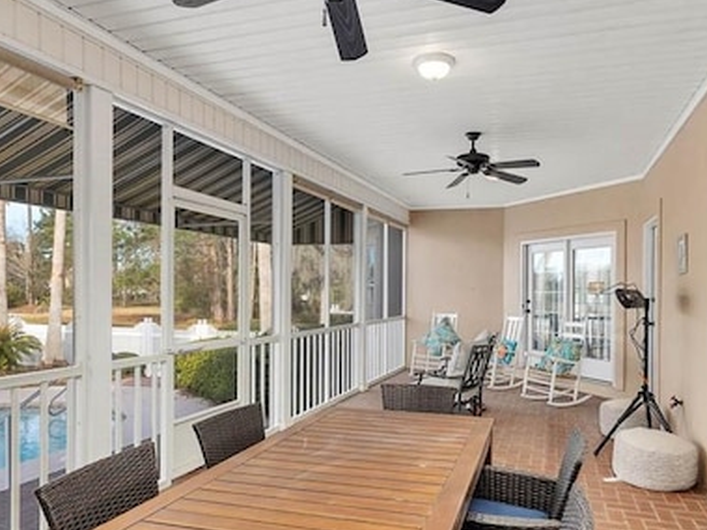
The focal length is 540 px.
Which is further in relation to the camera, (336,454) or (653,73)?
(653,73)

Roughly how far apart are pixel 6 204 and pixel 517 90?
3.26m

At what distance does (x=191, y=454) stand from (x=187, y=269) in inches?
54.2

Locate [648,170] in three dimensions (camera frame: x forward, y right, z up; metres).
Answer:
(6.05, 3.36, 1.06)

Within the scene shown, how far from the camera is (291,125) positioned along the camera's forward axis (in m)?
5.01

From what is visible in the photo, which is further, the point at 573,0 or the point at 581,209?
the point at 581,209

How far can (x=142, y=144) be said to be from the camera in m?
3.76

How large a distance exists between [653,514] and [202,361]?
329 centimetres

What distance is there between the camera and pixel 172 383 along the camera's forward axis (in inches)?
151

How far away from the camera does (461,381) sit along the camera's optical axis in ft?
17.0

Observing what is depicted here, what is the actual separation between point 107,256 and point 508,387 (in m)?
5.86

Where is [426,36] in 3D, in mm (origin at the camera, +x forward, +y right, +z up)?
(3219, 431, 1295)

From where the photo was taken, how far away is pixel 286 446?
2.20 m

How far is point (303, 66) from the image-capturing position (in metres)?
3.74

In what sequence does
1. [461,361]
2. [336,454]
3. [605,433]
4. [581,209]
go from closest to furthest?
[336,454] → [605,433] → [461,361] → [581,209]

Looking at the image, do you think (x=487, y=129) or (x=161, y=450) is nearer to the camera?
(x=161, y=450)

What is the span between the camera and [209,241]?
14.2ft

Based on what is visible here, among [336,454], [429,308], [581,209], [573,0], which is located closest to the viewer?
[336,454]

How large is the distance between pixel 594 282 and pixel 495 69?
450cm

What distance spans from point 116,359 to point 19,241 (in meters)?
0.85

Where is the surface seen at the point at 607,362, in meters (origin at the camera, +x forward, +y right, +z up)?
(6.96, 3.42, -1.32)

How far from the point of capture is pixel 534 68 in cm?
359

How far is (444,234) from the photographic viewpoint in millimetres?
9110
